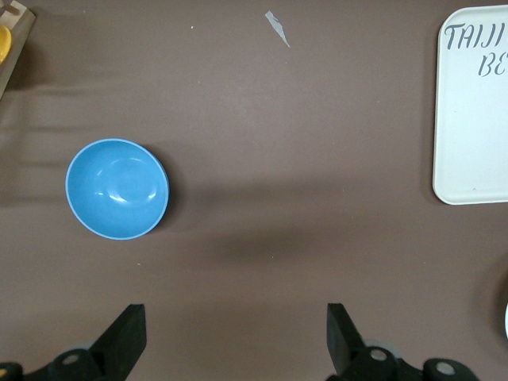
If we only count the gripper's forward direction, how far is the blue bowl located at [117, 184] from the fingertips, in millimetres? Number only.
273
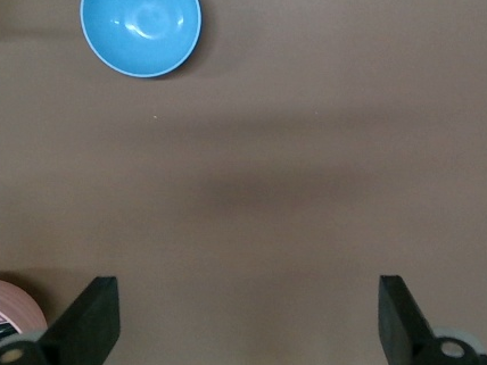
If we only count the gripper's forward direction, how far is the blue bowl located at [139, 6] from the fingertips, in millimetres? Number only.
370
